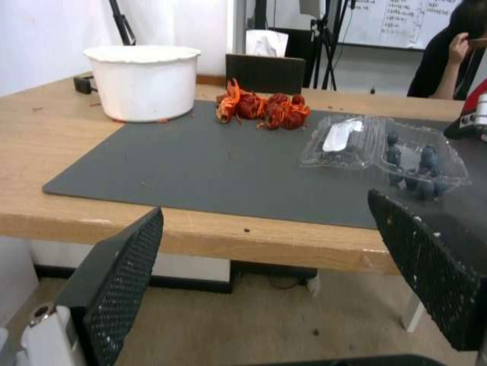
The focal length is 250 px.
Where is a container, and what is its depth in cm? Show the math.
Position in the image: (146, 83)
Edge pixels: (96, 83), (195, 83)
Apparent size = 195 − 96 = 99 px
True size ≈ 18.7 cm
Depth = focal length × true size / apparent size = 250 × 18.7 / 99 = 47.2 cm
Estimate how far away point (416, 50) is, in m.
2.407
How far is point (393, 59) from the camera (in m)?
2.642
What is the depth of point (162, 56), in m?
0.605
